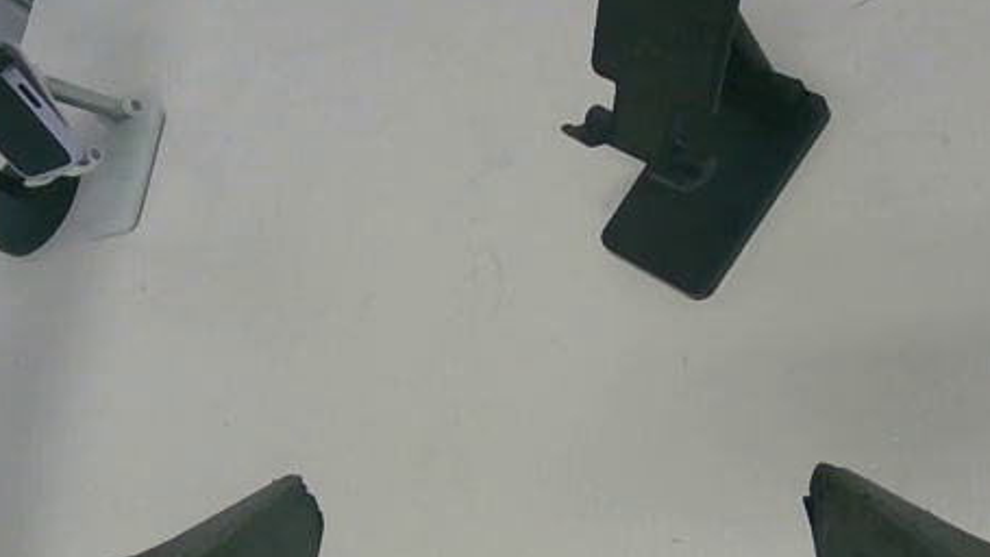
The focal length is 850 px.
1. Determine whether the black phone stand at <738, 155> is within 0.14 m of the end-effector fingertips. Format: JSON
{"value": false}
